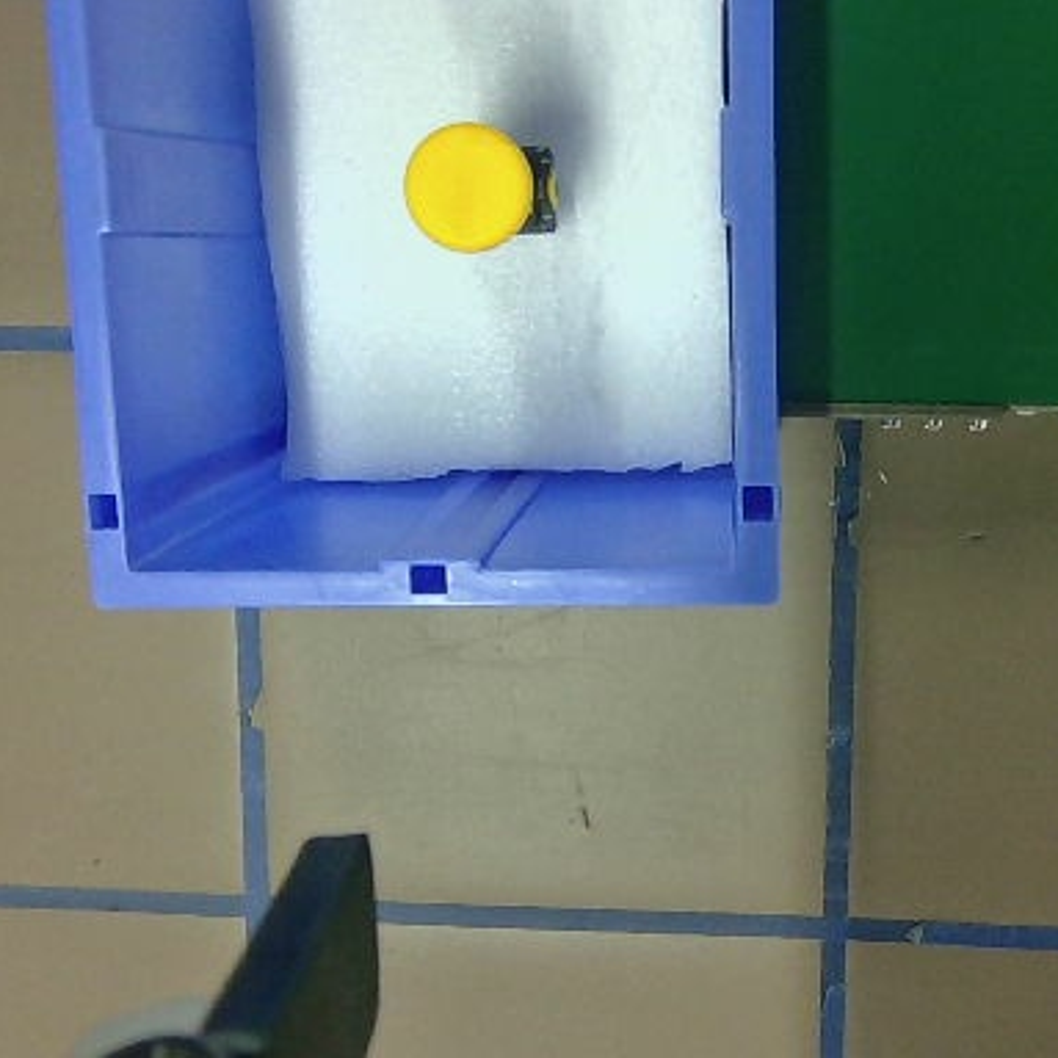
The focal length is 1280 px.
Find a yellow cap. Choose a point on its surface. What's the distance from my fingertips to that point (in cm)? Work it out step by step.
Where the fingertips would meet: pixel (755, 859), depth ≈ 16.0 cm
Yellow cap: pixel (468, 180), depth ≈ 37.9 cm
Ahead = object depth − fingertip depth = 37.9 − 16.0 = 21.9 cm
Right of the fingertips ≈ -6.8 cm
Down from the fingertips ≈ -12.2 cm
Distance = √(ahead² + right² + down²) = √(21.9² + (-6.8)² + (-12.2)²) = 26.0 cm
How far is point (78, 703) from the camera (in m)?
0.53
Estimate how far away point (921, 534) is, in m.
0.50
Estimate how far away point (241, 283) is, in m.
0.45
